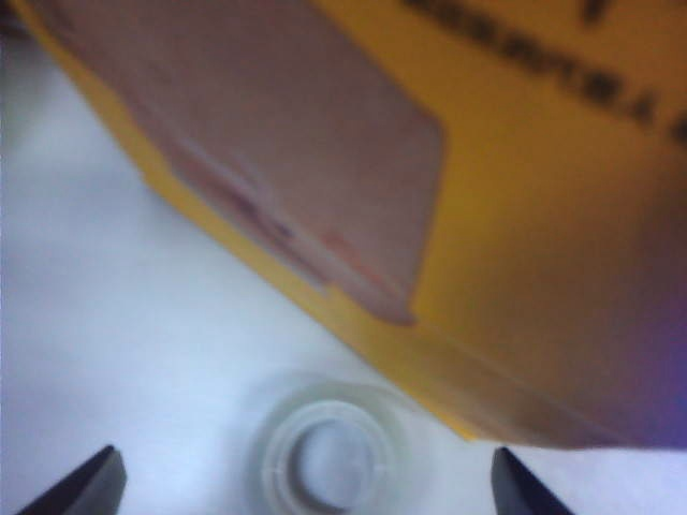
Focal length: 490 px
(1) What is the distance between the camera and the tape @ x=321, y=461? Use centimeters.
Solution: 15.1
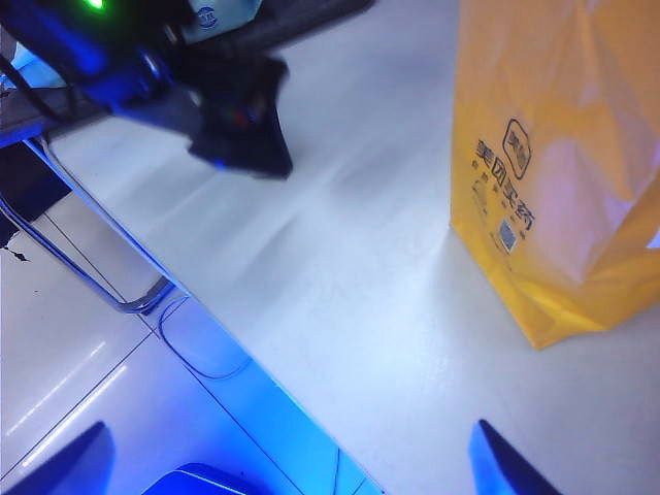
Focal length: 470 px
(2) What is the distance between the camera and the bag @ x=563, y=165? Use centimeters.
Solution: 15.4
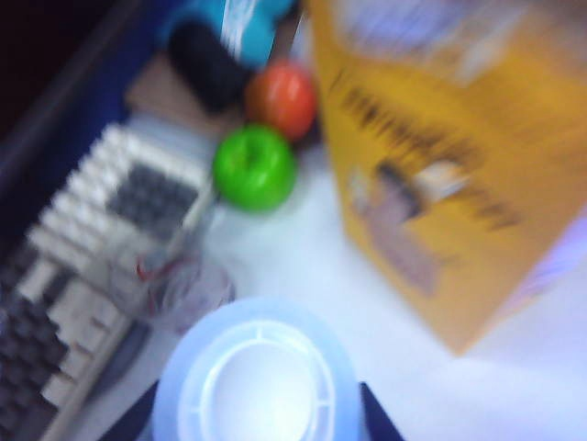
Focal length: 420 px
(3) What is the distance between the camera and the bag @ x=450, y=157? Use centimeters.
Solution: 15.7
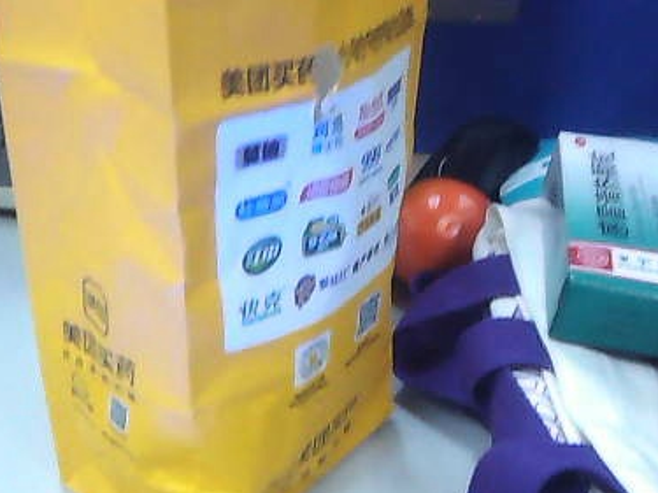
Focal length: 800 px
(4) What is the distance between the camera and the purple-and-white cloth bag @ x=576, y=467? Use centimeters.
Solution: 30.2
